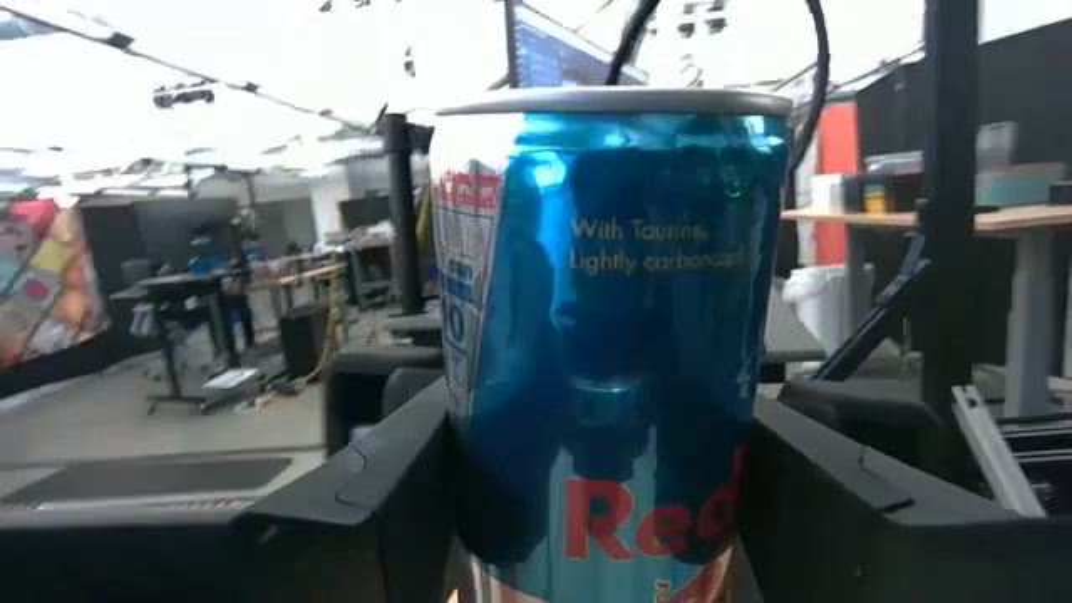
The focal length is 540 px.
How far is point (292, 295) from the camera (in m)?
4.60
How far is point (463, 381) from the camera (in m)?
0.08
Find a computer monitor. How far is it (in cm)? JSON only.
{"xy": [556, 59], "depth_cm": 93.8}
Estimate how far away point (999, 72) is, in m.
2.44
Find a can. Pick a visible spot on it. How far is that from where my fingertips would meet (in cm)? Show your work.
Where the fingertips would meet: at (591, 401), depth ≈ 11.0 cm
Can: at (608, 190), depth ≈ 6.2 cm
Ahead = object depth - fingertip depth = 6.2 - 11.0 = -4.8 cm
Right of the fingertips ≈ -0.2 cm
Down from the fingertips ≈ -3.2 cm
Total distance = √(ahead² + right² + down²) = √((-4.8)² + (-0.2)² + (-3.2)²) = 5.8 cm
